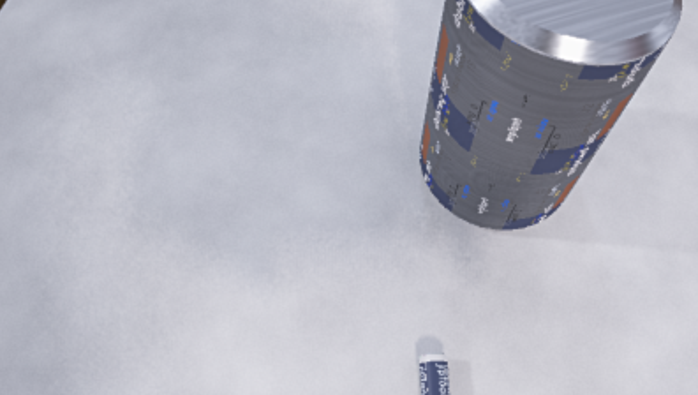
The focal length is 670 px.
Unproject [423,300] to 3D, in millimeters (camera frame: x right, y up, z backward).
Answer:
(29, -40, -254)

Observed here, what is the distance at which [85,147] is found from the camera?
0.941ft

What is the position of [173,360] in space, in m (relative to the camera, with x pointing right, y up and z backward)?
(-0.069, -0.060, -0.247)

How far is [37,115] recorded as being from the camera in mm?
295

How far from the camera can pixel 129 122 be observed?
11.47 inches

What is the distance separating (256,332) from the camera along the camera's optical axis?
0.251 m

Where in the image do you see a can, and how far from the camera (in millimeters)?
(540, 52), 159 millimeters

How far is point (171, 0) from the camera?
12.61 inches

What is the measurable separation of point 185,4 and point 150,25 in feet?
0.066

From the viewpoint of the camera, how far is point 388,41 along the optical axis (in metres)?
0.306

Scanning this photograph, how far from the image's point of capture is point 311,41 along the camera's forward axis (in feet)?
1.006

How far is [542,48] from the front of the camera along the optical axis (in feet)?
0.520
